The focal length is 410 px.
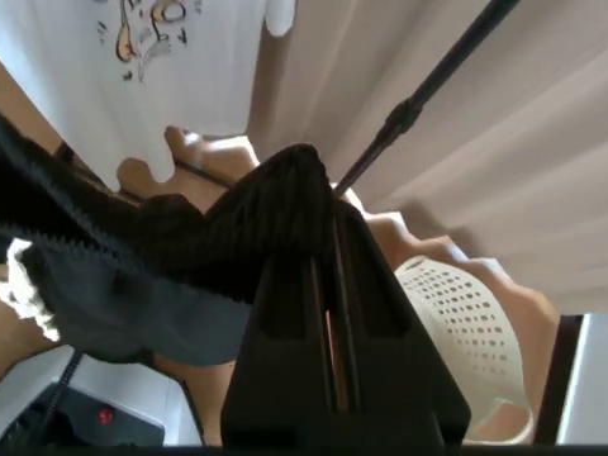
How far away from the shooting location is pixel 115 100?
2.170ft

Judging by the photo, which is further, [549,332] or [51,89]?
[549,332]

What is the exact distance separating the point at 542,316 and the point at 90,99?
1.500m

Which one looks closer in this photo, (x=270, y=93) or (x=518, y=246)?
(x=270, y=93)

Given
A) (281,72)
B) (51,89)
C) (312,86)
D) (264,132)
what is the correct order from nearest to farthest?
(51,89) → (281,72) → (312,86) → (264,132)

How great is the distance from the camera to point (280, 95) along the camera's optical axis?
0.926 metres

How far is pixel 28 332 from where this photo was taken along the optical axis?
1.085 meters

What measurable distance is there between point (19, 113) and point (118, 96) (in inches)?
32.59

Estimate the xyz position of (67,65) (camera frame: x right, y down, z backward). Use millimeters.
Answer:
(-327, -226, -558)

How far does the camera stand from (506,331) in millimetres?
1059

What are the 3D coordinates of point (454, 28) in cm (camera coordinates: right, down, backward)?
(23.0, -30.6, -63.8)

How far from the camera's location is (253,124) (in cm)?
111.3

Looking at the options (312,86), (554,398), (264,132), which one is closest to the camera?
(312,86)

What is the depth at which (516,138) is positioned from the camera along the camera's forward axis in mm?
825

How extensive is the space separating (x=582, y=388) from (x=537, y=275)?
0.351 m

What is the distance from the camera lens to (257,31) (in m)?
0.712

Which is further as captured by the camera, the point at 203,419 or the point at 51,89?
the point at 203,419

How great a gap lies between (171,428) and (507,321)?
33.02 inches

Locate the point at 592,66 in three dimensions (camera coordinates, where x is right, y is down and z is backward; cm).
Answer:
(41.3, -23.2, -60.3)

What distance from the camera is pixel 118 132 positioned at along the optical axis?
2.528ft

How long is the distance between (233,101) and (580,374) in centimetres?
128.8

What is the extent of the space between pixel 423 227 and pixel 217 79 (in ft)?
2.601

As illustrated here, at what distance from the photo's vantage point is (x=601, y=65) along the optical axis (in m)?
0.599
